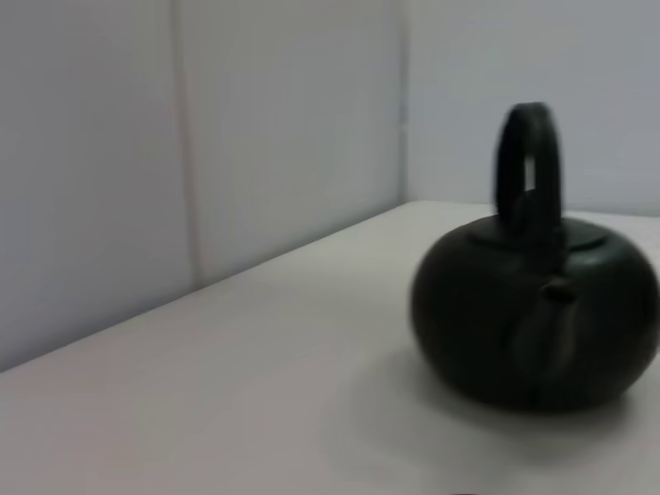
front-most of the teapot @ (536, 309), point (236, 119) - the teapot @ (536, 309)
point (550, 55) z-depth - 739 millimetres
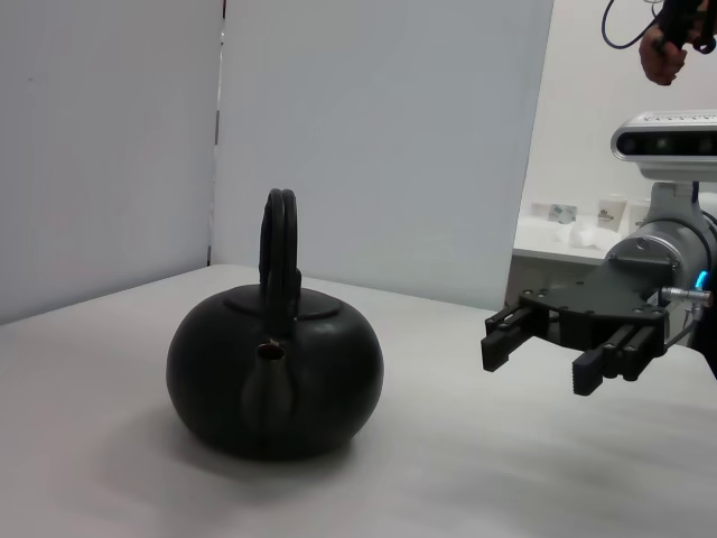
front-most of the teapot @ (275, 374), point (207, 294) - the teapot @ (275, 374)
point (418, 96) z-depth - 820 millimetres
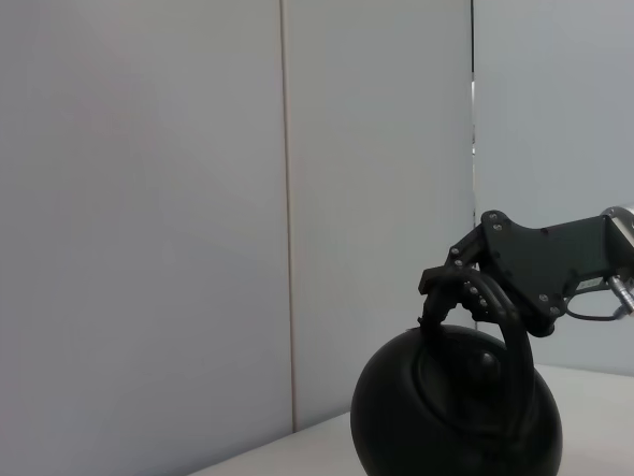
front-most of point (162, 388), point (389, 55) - point (162, 388)
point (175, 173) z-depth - 563 millimetres
